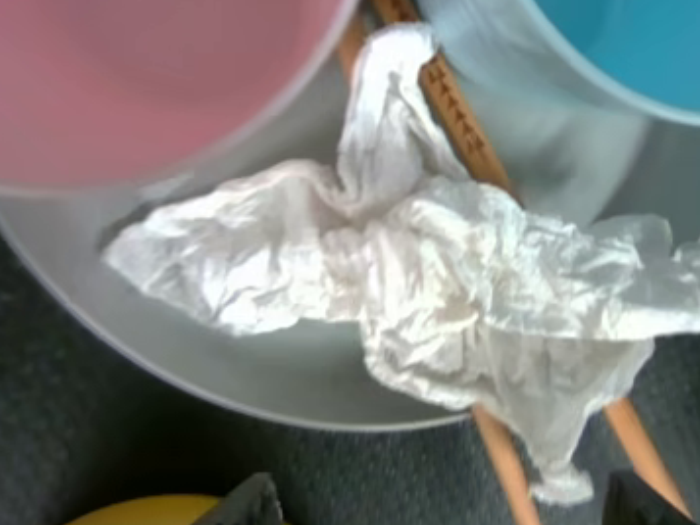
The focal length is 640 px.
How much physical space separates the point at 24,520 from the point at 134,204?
89 mm

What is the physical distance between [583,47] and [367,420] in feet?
0.365

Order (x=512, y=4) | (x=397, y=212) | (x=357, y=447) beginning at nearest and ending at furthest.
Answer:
(x=512, y=4), (x=397, y=212), (x=357, y=447)

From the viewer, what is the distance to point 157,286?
0.529 feet

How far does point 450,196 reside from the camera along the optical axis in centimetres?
13.2

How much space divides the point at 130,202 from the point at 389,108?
0.066 meters

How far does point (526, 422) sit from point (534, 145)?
75 millimetres

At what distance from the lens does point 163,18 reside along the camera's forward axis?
0.158m

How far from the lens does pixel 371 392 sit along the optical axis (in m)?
0.164

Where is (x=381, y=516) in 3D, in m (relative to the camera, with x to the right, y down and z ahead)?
(0.009, 0.074, 0.184)

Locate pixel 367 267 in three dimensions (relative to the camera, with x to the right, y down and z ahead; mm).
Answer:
(4, 1, 135)

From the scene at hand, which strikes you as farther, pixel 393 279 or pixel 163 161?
pixel 393 279

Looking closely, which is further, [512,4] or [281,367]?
[281,367]

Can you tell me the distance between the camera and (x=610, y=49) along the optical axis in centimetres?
15.6

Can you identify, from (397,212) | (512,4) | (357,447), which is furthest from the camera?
(357,447)

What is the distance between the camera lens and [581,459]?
0.612 ft

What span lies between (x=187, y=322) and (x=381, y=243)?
0.189 ft

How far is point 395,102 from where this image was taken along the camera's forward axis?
0.474 ft

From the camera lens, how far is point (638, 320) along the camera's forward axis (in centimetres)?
13.0

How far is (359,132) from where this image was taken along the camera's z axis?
0.142 metres

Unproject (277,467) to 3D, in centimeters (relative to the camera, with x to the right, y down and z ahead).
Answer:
(-1.9, 5.7, 18.0)

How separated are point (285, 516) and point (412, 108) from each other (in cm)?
11.8

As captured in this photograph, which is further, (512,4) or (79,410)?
(79,410)
